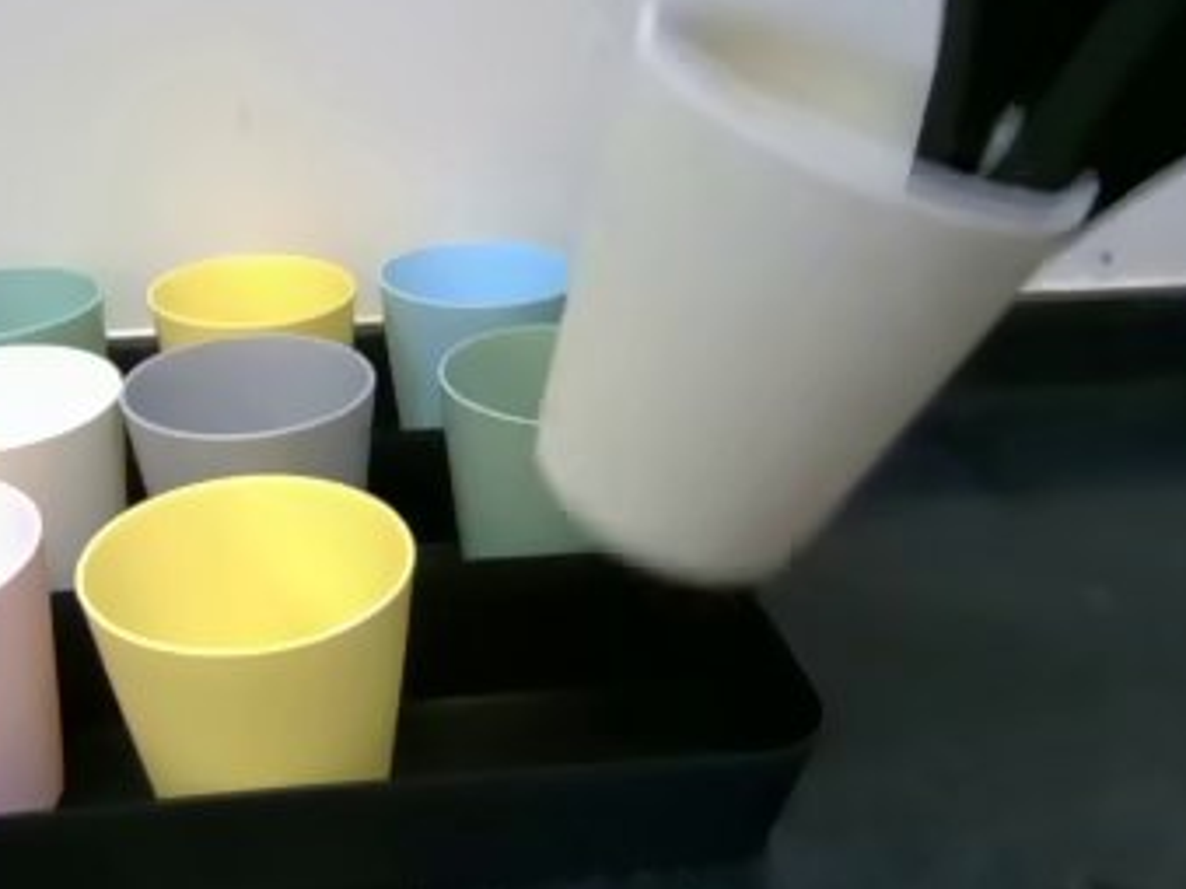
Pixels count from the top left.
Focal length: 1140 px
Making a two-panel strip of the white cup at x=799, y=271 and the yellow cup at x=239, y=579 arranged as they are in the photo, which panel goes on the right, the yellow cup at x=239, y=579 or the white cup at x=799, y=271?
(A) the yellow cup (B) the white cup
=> B
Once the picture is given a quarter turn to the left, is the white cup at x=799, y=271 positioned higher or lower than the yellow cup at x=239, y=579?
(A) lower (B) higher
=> B
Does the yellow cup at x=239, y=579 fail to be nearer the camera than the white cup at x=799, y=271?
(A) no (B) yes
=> B
